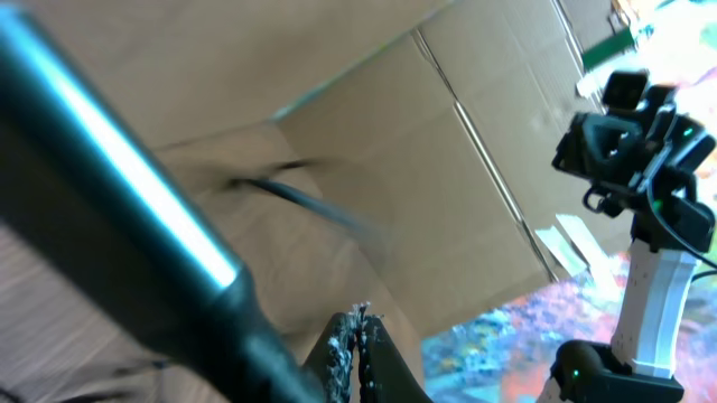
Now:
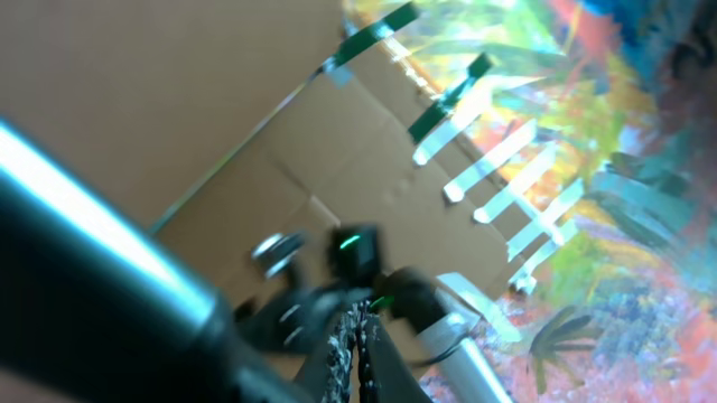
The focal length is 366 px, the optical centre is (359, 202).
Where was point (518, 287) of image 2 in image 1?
hidden
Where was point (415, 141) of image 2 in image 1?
[584, 67]
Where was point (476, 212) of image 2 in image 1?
hidden
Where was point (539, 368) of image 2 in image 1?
hidden
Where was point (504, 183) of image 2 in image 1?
hidden
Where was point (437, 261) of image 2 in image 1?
[562, 200]
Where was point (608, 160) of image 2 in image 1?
out of view
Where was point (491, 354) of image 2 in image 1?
[582, 304]
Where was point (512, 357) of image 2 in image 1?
[602, 314]
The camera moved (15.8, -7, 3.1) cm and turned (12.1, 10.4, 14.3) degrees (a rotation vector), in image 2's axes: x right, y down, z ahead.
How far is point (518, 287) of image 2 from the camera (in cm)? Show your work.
Same point in image 1: hidden, so can't triangulate
Depth ~ 108.2 cm
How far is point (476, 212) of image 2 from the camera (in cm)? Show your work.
Same point in image 1: hidden, so can't triangulate
Depth ~ 104.1 cm
